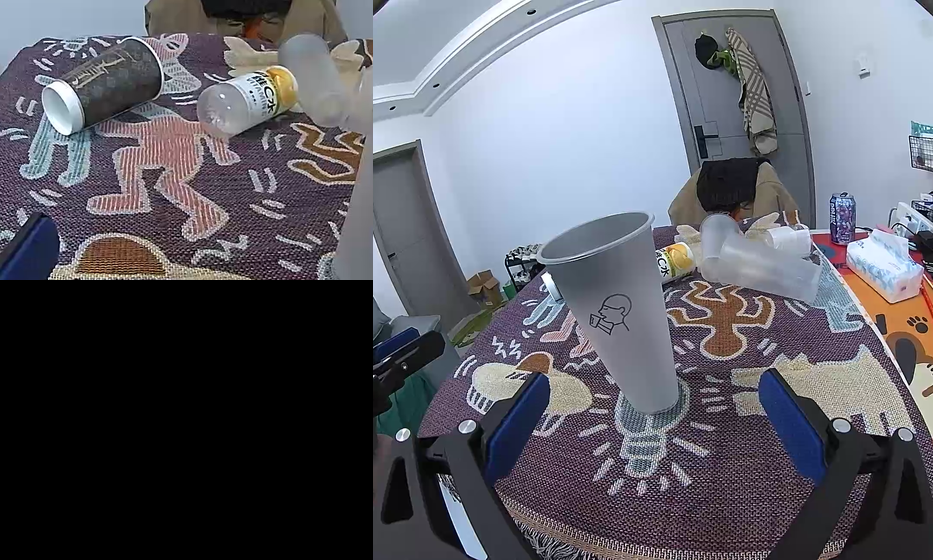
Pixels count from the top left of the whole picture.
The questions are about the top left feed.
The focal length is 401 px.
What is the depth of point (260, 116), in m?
0.469
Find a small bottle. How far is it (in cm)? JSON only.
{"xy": [249, 99], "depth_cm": 45.0}
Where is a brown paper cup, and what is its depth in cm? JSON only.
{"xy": [103, 92], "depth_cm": 43.7}
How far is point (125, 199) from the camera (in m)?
0.352
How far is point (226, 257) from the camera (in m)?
0.298
